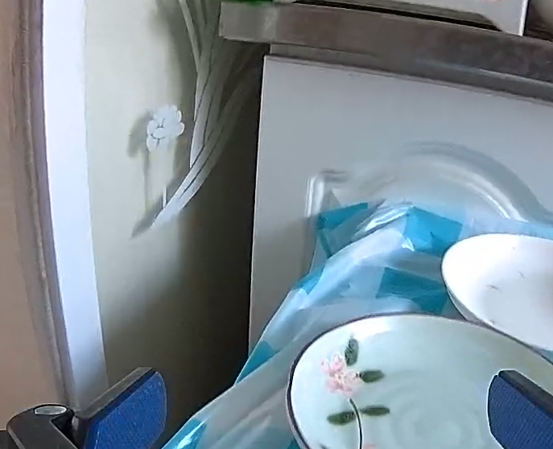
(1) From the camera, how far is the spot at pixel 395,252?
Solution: around 0.529 m
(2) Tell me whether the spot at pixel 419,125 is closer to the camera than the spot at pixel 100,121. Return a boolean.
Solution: false
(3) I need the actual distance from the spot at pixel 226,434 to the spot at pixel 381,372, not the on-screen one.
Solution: around 0.116 m
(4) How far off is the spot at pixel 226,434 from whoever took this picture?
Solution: around 0.327 m
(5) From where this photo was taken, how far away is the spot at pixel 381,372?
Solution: around 0.384 m
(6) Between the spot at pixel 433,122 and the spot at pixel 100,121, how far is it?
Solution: around 0.325 m
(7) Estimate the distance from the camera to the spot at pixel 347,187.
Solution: around 0.654 m
